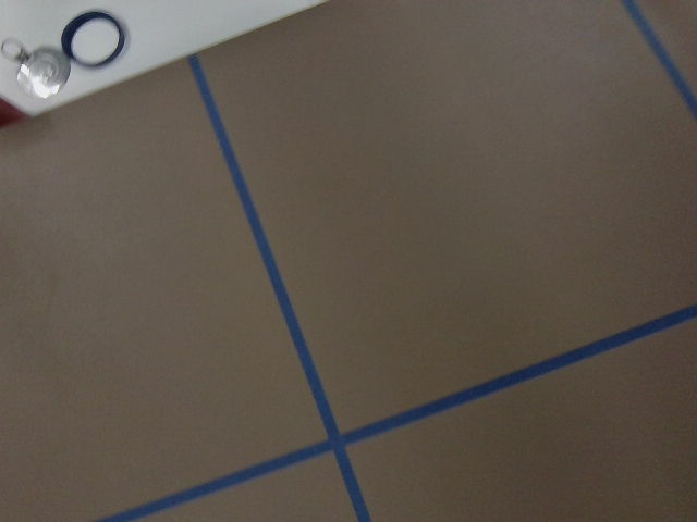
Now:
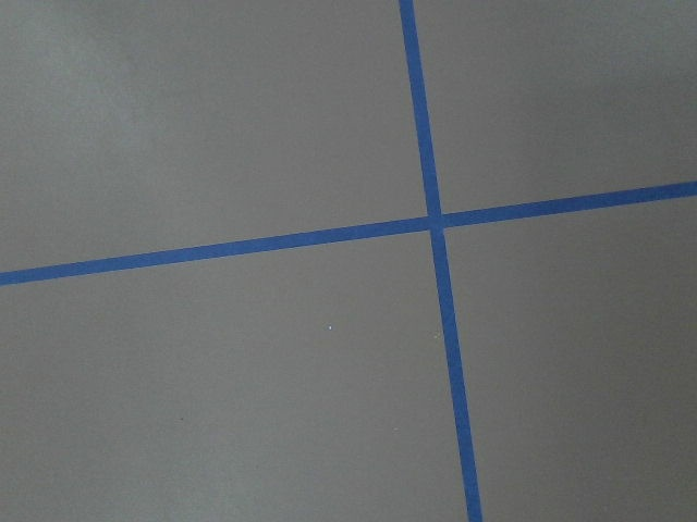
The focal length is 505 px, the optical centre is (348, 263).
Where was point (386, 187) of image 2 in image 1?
[288, 419]
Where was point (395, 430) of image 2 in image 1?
out of view
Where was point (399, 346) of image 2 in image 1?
out of view
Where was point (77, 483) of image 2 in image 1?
out of view
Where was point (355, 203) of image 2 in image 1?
[265, 439]
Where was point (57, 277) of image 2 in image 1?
out of view
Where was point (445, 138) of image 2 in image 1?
[331, 366]
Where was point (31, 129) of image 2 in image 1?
out of view
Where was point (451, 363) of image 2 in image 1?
out of view
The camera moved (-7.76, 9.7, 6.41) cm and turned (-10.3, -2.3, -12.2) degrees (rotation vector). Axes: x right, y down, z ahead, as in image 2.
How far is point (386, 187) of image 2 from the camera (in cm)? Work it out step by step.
Same point in image 1: (288, 419)
Lens distortion: small
Corrected for the turn = (288, 419) rotated by (10.3, 2.3, 12.2) degrees = (289, 311)
Disparity in y = 311 - 187 = 124 px
Pixels from centre = 311 - 263 = 48 px
Depth = (focal length * move down - pixels from centre * move ahead) / disparity = (505 * 9.7 - 48 * 6.41) / 124 = (4898.5 - 307.68) / 124 = 4590.82 / 124 = 37.0 cm
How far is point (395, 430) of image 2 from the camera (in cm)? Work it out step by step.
Same point in image 1: out of view, so can't triangulate
Depth ~ 36.7 cm
